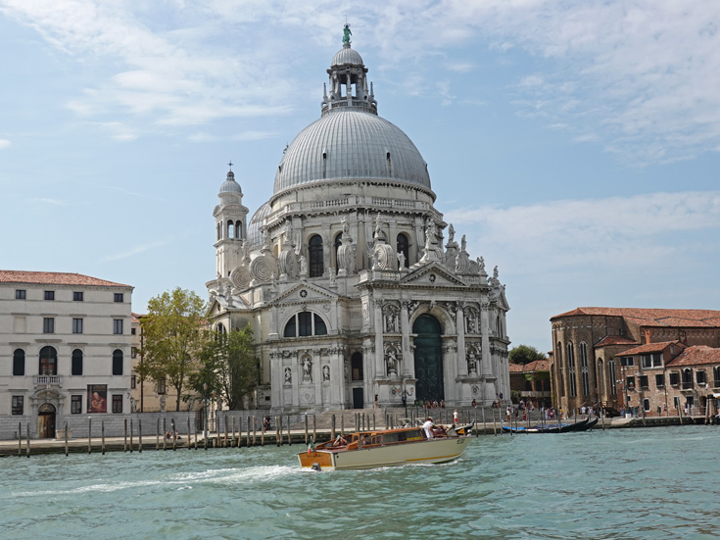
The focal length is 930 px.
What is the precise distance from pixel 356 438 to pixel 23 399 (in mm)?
22258

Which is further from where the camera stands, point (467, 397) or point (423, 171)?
point (423, 171)

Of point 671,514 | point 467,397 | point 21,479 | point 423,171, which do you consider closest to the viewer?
point 671,514

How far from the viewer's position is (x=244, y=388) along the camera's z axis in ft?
179

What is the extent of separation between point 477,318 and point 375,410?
9.60 metres

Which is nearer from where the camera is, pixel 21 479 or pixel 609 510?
pixel 609 510

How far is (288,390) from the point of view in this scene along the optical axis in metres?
54.6

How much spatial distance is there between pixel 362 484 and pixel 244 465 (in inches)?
289

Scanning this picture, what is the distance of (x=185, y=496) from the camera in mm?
22201

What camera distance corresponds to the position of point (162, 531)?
1782 centimetres

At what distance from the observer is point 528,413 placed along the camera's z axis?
5269 centimetres

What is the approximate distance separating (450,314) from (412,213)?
28.0 feet

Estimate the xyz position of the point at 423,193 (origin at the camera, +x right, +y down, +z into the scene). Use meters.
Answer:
(4.28, -5.14, 62.66)

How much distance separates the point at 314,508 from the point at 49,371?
28.6 metres

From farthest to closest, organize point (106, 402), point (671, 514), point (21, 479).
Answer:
point (106, 402)
point (21, 479)
point (671, 514)

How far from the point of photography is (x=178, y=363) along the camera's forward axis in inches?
1971

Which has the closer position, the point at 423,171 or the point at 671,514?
the point at 671,514

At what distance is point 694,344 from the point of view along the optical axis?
68897mm

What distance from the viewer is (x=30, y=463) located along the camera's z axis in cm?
3297

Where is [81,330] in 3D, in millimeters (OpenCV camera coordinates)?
(-13595, 2969, 45894)

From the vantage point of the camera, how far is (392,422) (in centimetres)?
4662

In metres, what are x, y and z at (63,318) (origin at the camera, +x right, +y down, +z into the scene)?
(-14.41, 2.33, 45.60)

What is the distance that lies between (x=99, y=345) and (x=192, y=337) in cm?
660
